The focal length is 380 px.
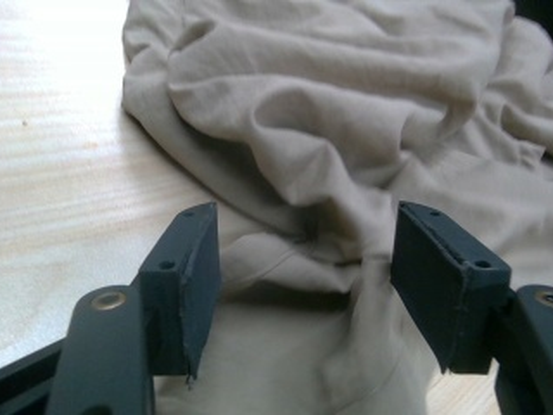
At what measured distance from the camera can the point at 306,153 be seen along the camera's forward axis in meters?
0.120

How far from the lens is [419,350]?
117mm

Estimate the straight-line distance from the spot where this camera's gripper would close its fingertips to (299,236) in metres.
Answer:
0.026

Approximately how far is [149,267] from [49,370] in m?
0.022

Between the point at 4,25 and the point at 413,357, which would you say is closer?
the point at 413,357

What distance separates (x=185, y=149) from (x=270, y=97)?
41 millimetres

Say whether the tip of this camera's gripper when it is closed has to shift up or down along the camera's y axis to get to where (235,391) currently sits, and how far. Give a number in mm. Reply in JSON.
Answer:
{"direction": "down", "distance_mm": 42}

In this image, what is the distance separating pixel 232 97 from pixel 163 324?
0.086 meters

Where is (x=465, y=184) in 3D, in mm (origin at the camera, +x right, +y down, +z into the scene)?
(96, -12, 190)

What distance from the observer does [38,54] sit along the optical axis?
0.162 metres

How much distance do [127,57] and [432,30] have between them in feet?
0.568

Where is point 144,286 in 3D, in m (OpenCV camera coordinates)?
(-0.024, 0.014, 0.067)

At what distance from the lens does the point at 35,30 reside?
0.170 m

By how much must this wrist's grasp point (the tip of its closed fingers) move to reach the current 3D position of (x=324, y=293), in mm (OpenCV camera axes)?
(7, 20, 9)

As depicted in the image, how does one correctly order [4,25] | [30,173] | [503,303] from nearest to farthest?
[503,303]
[30,173]
[4,25]

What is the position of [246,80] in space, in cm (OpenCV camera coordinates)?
(-1.1, -4.6, 13.6)

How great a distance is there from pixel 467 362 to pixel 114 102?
0.521 feet

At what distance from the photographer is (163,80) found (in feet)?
0.502

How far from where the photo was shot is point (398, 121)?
0.150 m

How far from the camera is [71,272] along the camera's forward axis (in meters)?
0.114

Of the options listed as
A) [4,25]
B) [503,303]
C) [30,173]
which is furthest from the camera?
[4,25]

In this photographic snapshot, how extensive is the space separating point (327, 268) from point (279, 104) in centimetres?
5.7

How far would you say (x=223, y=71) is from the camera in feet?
0.468

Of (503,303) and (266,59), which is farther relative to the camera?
(266,59)

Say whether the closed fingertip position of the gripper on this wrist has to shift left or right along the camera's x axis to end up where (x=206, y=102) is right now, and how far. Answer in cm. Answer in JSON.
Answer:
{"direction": "left", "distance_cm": 3.3}

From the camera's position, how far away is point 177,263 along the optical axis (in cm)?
6.9

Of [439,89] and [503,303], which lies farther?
[439,89]
